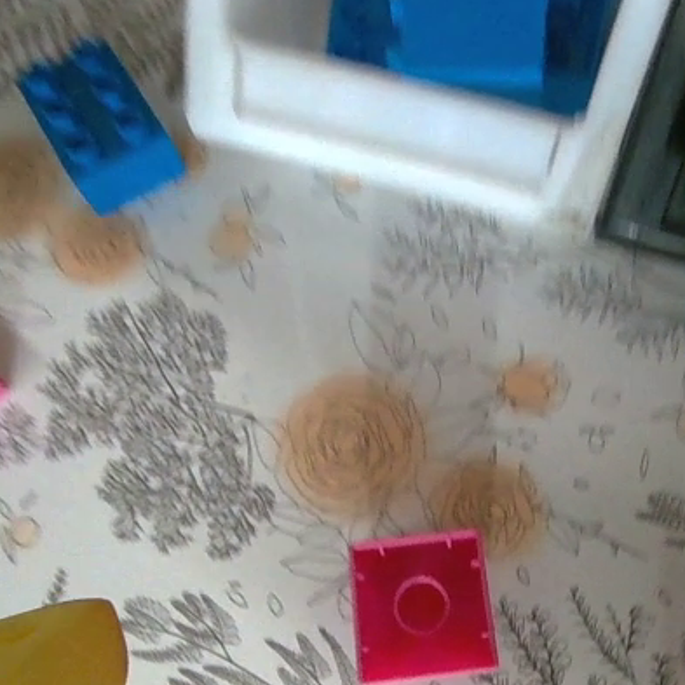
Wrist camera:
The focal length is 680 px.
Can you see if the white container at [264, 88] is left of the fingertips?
yes
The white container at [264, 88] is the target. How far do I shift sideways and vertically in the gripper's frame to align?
It's 46 millimetres to the left and 63 millimetres up in the gripper's frame.
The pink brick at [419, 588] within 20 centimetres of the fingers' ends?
yes
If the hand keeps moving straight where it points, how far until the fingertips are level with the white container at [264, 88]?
134 millimetres or so.
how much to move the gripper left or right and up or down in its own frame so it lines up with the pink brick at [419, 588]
Aligning the claw with the pink brick at [419, 588] in gripper coordinates takes 3 millimetres to the left and 42 millimetres down.
